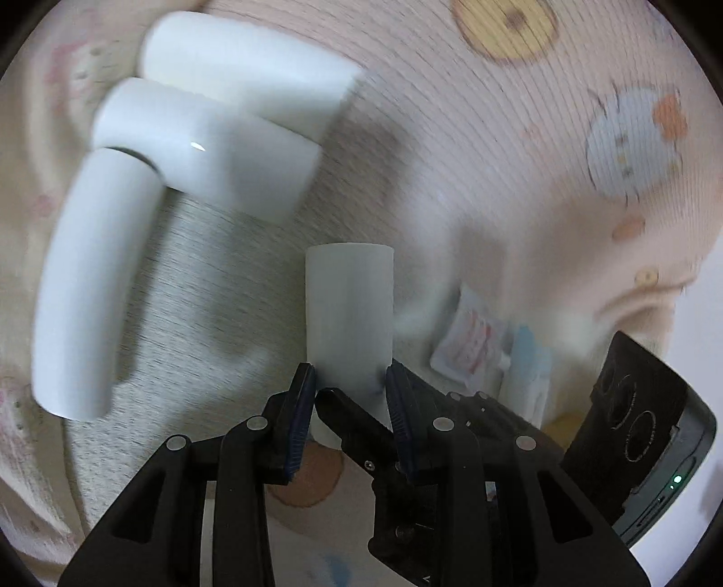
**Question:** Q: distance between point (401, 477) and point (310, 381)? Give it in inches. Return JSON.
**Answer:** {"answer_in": 2}

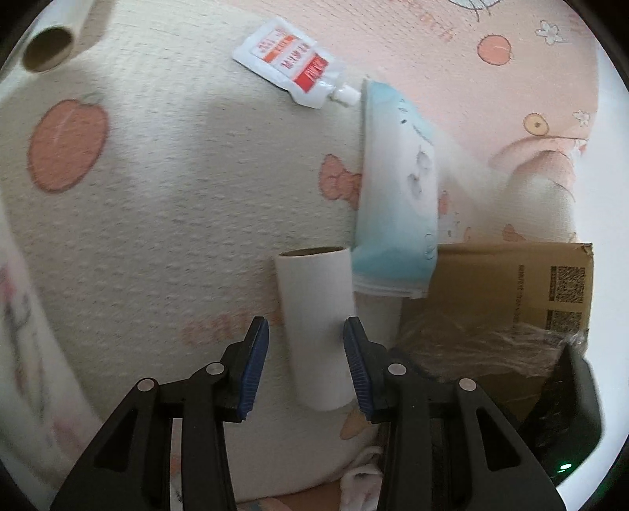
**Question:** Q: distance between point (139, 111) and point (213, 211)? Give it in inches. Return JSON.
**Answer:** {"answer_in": 3}

